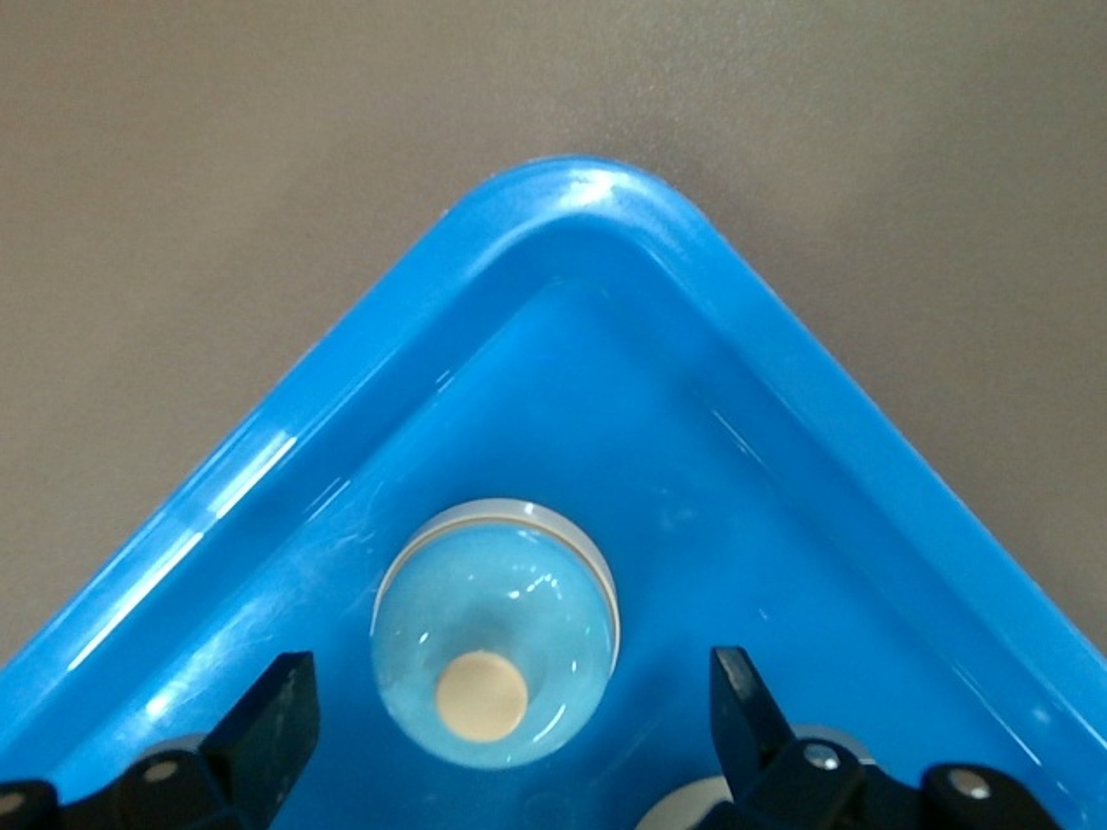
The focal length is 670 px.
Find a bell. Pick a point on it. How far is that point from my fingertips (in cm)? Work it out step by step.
Where the fingertips would meet: pixel (513, 661), depth ≈ 16.4 cm
Bell: pixel (497, 632), depth ≈ 14.9 cm
Ahead = object depth - fingertip depth = 14.9 - 16.4 = -1.5 cm
Right of the fingertips ≈ -0.3 cm
Down from the fingertips ≈ -1.2 cm
Straight-line distance = sqrt(ahead^2 + right^2 + down^2) = sqrt((-1.5)^2 + (-0.3)^2 + (-1.2)^2) = 1.9 cm
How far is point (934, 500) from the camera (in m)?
0.150
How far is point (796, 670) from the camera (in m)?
0.186
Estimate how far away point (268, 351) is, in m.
0.178
